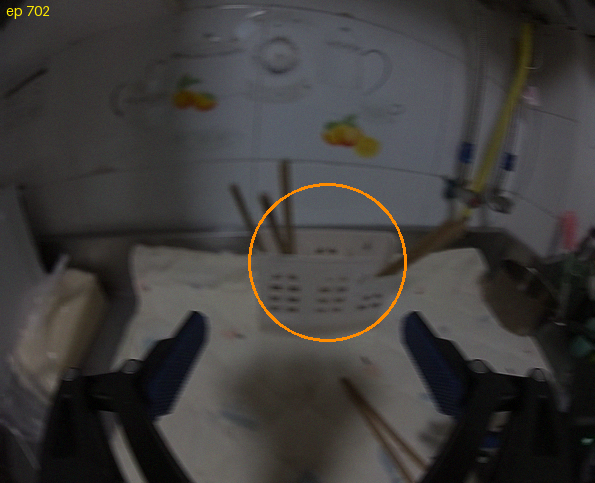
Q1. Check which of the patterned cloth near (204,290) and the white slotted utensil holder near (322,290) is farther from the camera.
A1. the patterned cloth

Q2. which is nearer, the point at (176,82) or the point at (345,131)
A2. the point at (176,82)

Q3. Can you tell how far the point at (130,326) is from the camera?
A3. approx. 29.7 cm

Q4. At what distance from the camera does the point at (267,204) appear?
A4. approx. 18.7 cm

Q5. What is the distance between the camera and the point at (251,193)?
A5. approx. 38.3 cm

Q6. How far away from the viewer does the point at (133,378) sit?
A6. approx. 5.9 cm

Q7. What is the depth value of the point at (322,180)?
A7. approx. 39.3 cm

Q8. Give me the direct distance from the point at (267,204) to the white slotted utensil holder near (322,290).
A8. approx. 16.4 cm

